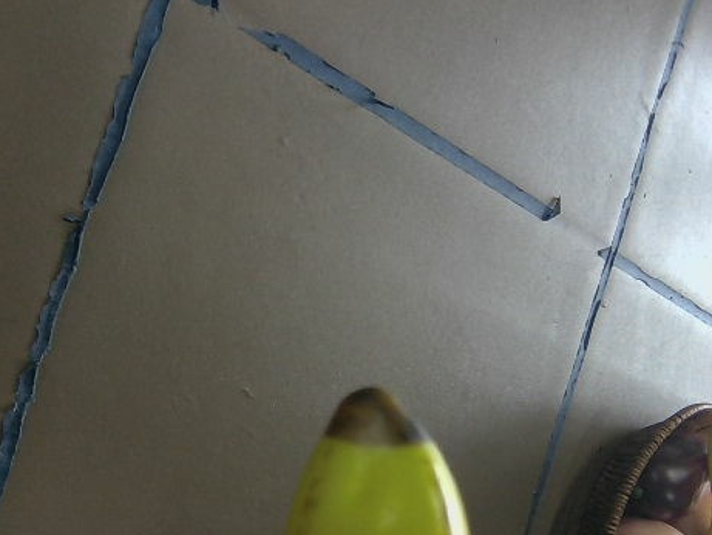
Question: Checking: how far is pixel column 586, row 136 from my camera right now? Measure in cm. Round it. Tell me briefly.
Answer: 51 cm.

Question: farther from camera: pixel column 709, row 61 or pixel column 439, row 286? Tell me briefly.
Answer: That would be pixel column 709, row 61.

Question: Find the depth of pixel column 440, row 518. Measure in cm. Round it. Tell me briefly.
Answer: About 13 cm from the camera.

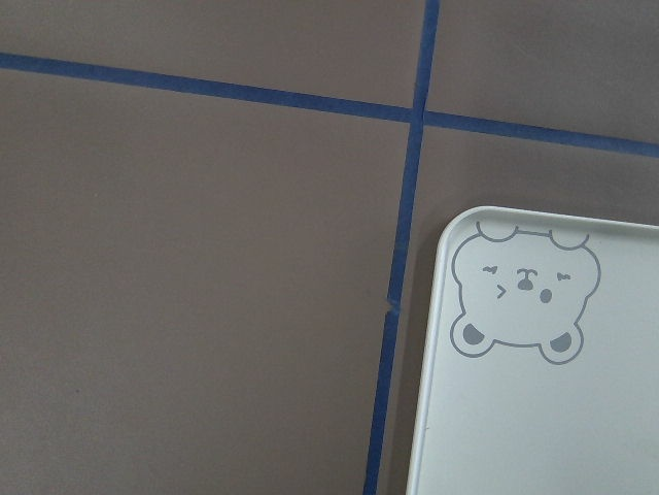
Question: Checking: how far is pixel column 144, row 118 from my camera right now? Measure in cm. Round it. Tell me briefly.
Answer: 32 cm.

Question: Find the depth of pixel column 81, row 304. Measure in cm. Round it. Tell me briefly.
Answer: About 33 cm from the camera.

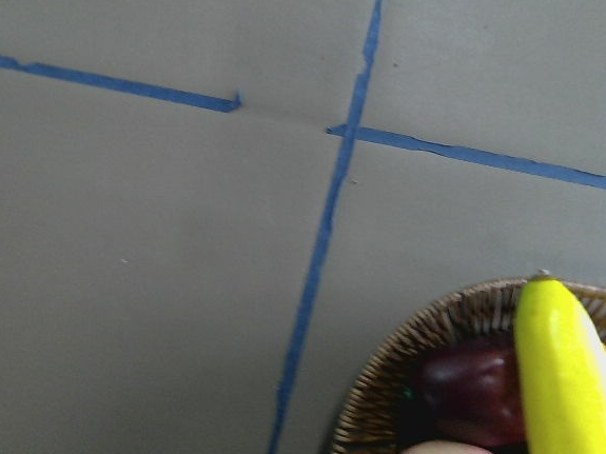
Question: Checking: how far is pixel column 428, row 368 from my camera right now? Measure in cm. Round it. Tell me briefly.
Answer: 28 cm.

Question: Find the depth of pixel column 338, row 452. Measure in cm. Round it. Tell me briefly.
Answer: About 28 cm from the camera.

